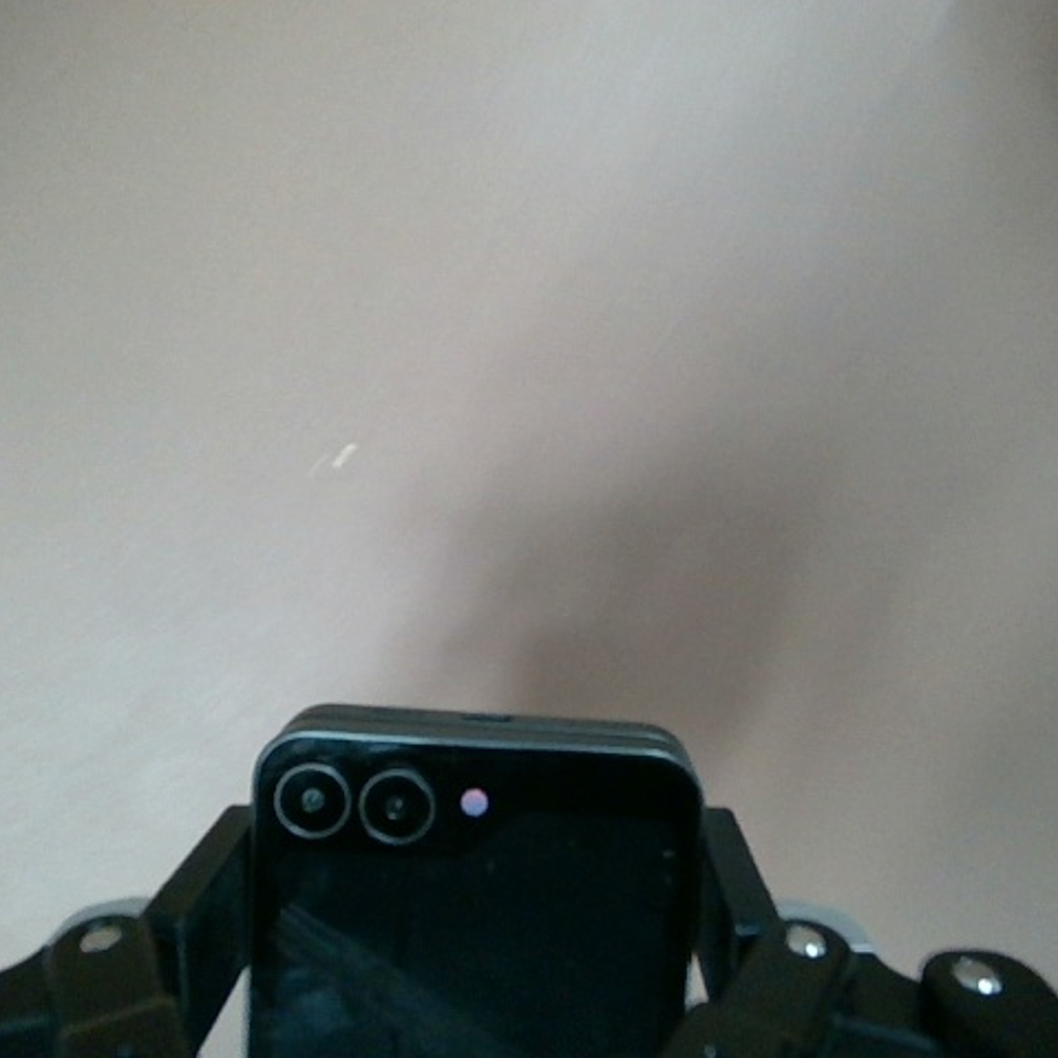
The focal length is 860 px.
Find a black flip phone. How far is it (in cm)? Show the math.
Position in the image: (475, 882)
Opposite edges: (254, 880), (696, 888)
Apparent size = √((696 - 254)² + (888 - 880)²) = 442 px
Physical size ≈ 7.1 cm
Depth = focal length · physical size / apparent size = 860 · 7.1 / 442 = 13.8 cm
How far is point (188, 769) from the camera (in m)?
0.277
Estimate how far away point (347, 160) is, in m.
0.285
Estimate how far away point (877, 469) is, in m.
0.305
